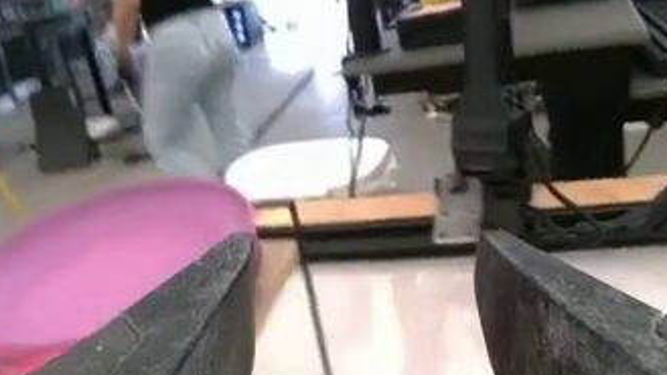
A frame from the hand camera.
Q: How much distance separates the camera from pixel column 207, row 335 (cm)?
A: ~7.5 centimetres
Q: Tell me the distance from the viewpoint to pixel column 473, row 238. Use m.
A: ~0.719 metres
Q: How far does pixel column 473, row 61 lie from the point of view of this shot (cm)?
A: ~66.1 centimetres
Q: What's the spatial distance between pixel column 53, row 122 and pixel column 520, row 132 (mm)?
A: ~3491 millimetres
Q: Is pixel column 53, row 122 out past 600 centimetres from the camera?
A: no
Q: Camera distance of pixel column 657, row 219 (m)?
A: ~0.675 metres
